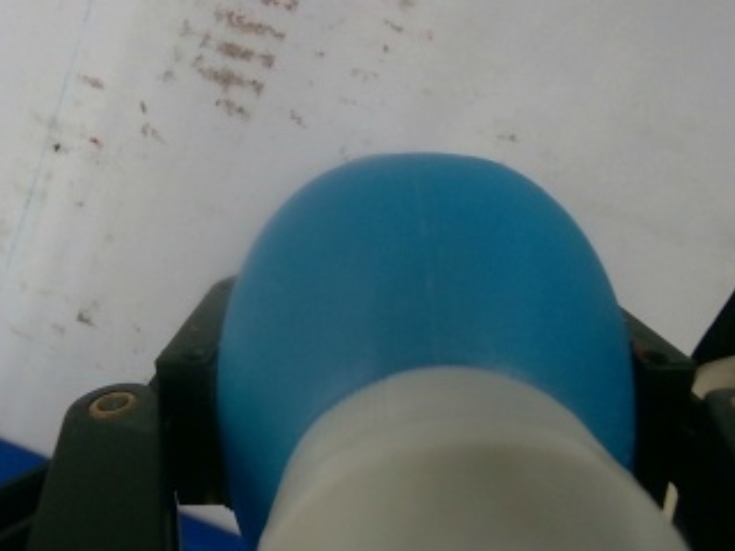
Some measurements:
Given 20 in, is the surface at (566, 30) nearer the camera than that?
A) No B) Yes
B
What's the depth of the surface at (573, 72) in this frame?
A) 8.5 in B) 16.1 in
A
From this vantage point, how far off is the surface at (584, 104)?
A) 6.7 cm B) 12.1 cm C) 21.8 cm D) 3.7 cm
C
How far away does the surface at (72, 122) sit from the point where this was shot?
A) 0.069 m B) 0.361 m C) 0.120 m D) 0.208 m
D
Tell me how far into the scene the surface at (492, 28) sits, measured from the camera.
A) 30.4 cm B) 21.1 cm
B
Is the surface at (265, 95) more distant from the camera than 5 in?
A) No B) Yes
B
